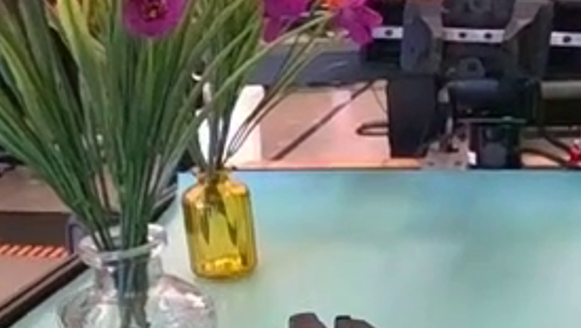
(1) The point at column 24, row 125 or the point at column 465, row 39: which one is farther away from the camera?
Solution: the point at column 465, row 39
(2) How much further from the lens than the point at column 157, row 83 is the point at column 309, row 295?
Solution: 22.9 cm
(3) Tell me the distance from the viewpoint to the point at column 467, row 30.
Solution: 57.3 cm
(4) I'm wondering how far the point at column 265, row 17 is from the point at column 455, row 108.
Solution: 45.2 cm
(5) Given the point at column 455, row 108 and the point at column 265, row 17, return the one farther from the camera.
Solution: the point at column 455, row 108
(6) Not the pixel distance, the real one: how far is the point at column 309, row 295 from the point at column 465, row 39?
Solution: 24.5 cm
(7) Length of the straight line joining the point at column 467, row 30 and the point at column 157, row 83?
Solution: 33.5 cm
